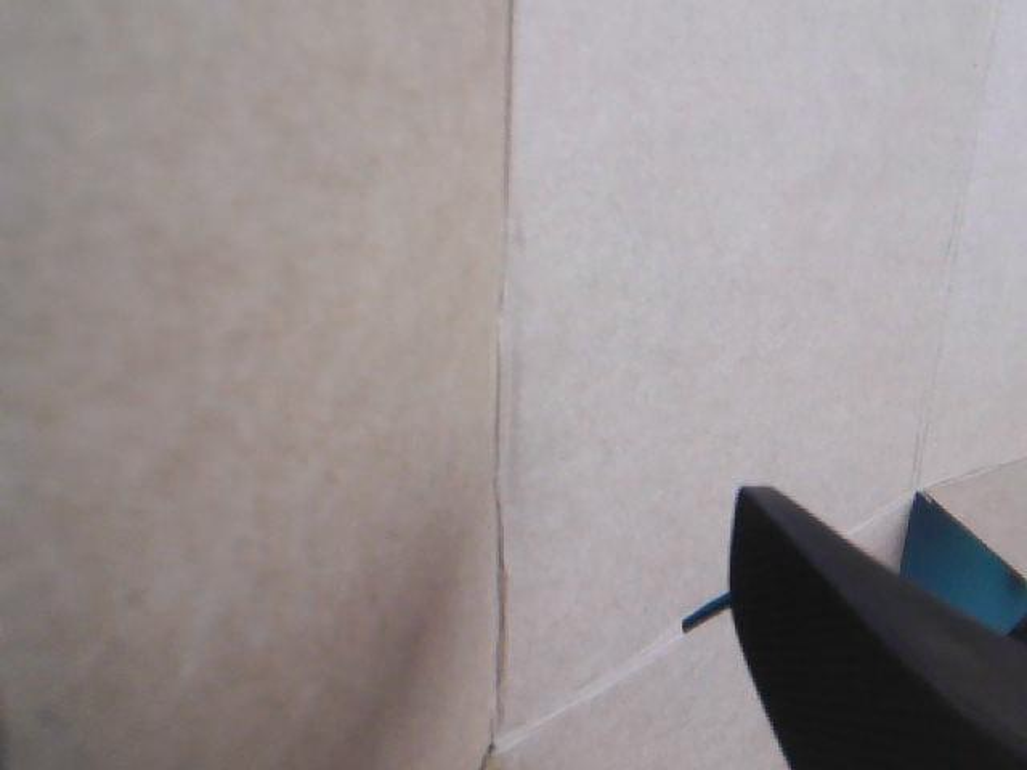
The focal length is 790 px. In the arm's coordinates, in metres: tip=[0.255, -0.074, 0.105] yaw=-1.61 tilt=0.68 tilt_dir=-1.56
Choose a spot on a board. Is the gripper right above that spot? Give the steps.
Board: pixel (323, 321)
Spot straight below the gripper: (417, 485)
Error right in the picture ≈ -0.013 m
Error up in the picture ≈ 0.033 m
Picture right, in the arm's axes = (cos(yaw), sin(yaw)) = (cos(-1.61), sin(-1.61)) = (-0.039, -0.999)
Picture up, in the arm's axes = (-sin(yaw), cos(yaw)) = (0.999, -0.039)
Move = error right × picture right + error up × picture up = -0.013 × (-0.039, -0.999) + 0.033 × (0.999, -0.039) = (0.033, 0.012) m
New position = tip + move = (0.255, -0.074) + (0.033, 0.012) = (0.288, -0.062) m
Distance to move = √(0.033² + 0.012²) = 0.035 m
Lined up (within 0.02 m)? 0.035 ≥ 0.02, so no
